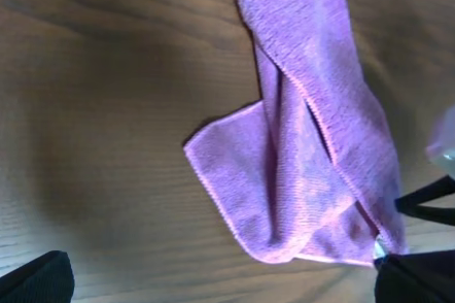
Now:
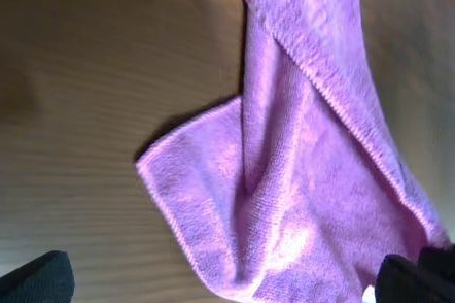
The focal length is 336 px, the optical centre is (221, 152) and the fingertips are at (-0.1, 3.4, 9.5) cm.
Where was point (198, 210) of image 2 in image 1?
[234, 183]
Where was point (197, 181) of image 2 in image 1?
[230, 159]
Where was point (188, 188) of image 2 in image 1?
[224, 164]
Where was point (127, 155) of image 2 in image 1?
[176, 143]
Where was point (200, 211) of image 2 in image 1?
[235, 183]
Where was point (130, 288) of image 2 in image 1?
[206, 264]
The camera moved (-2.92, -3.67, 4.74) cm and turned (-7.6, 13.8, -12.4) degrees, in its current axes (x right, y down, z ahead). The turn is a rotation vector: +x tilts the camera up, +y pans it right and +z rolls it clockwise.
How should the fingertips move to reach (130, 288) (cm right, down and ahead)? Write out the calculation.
In image 1: (206, 264)
Lens distortion: small
With the camera's turn undone = (206, 264) rotated by (7.6, -13.8, 12.4) degrees = (105, 206)
Disparity in y = 206 - 288 = -82 px
Pixels from centre = 206 - 152 = 54 px
Depth = (focal length * move down - pixels from centre * move ahead) / disparity = (336 * (-3.67) - 54 * 4.74) / (-82) = (-1233.12 - 255.96) / (-82) = -1489.08 / (-82) = 18.2 cm
Right of the camera = (x - centre x) * depth / focal length = (130 - 221) * 18.2 / 336 = -4.9 cm
Down from the camera = (y - centre y) * depth / focal length = (288 - 152) * 18.2 / 336 = 7.4 cm
Offset = (right, down, depth) - fingertips = (-4.9, 7.4, 18.2) - (-0.1, 3.4, 9.5) = (-4.8, 4.0, 8.7) cm
Between the fingers? no
